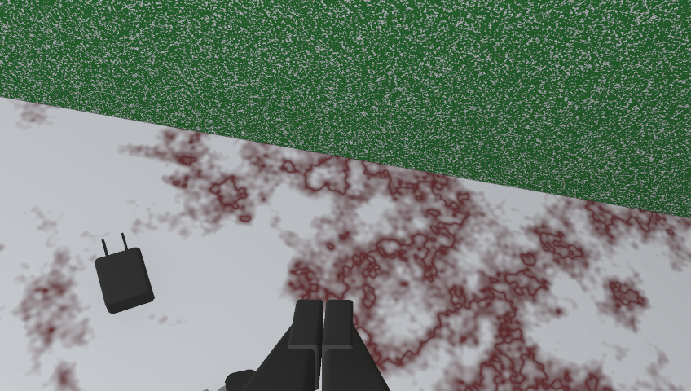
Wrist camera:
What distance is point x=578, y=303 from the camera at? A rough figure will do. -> 18 inches.
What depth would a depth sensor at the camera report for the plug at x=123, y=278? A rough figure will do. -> About 16 inches.
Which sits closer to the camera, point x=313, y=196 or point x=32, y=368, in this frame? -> Pretty sure it's point x=32, y=368.
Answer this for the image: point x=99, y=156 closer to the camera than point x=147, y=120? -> yep
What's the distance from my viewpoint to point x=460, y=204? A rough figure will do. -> About 19 inches from the camera.
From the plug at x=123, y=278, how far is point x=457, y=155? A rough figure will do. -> Close to 27 inches.
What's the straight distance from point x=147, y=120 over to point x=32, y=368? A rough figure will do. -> Somewhere around 27 inches.
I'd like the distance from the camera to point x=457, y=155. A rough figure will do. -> About 40 inches.
